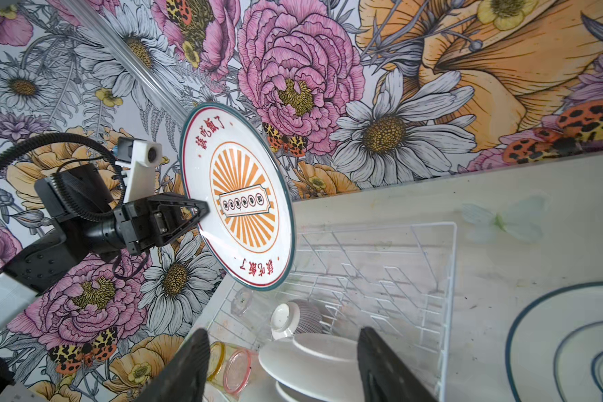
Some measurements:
Input: Which side should I shove the white butterfly from, right or left, so it slides out of the frame across the more distant side edge?
Output: right
Input: After a vertical cut through the gripper's center, which piece, left or right, should I keep to get rid of the white butterfly?
Output: left
